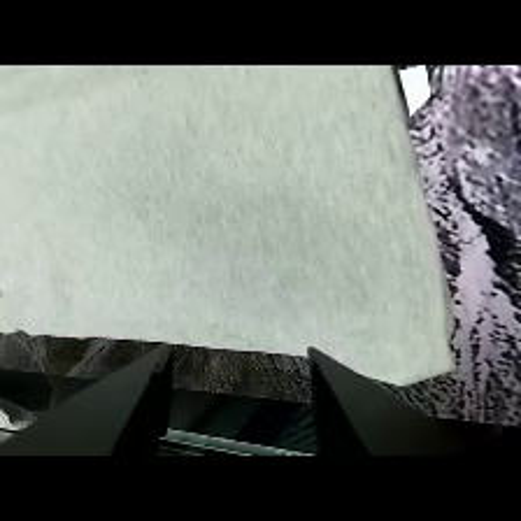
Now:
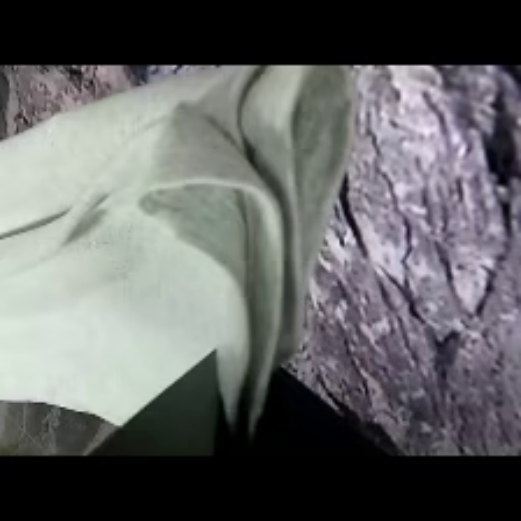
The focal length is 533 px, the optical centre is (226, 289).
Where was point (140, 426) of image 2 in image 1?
on the gripper
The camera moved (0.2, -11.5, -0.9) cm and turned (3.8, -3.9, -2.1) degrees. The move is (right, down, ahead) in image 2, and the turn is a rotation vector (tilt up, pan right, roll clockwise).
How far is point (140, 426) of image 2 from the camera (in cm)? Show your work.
In image 1: it moves with the camera, so can't triangulate
Depth by eye ≈ 12.8 cm
